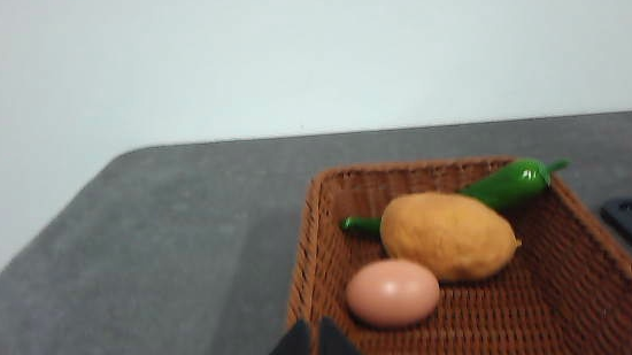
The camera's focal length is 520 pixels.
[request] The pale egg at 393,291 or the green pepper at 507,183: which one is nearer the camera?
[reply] the pale egg
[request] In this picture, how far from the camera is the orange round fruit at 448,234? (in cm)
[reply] About 34.7 cm from the camera.
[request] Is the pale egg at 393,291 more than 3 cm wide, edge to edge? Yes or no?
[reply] Yes
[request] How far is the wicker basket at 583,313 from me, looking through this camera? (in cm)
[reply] Close to 31.4 cm.
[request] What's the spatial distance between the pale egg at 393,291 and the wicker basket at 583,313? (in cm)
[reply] 11.3 cm or so.
